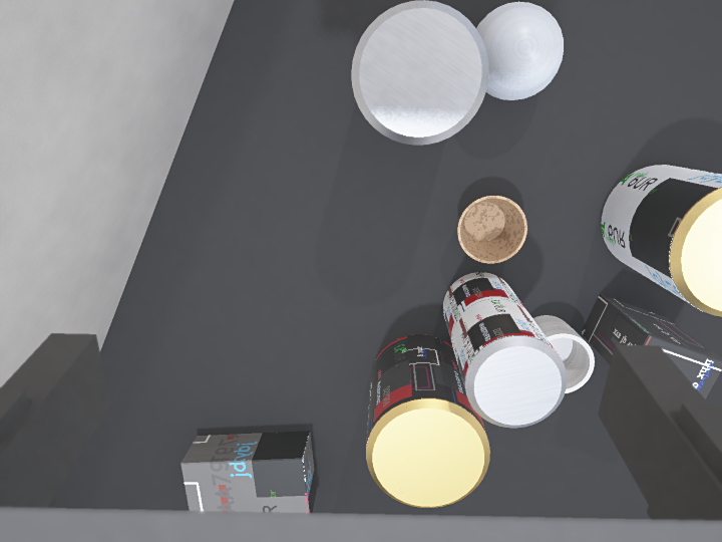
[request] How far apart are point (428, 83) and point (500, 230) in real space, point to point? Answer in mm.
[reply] 164
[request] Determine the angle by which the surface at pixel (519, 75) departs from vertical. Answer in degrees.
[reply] 56
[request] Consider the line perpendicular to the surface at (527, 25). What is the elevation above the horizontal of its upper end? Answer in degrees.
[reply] 65
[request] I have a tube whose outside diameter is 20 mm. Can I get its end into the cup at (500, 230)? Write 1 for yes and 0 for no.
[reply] 1
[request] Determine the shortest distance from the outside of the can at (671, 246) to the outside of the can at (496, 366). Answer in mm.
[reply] 73
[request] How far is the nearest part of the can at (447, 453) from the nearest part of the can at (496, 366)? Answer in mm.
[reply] 10
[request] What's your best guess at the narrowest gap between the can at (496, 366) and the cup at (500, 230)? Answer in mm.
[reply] 14
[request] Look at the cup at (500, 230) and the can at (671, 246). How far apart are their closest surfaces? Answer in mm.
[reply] 58
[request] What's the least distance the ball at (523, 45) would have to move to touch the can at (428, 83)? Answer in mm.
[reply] 5
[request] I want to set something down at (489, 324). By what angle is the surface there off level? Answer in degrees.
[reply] 90
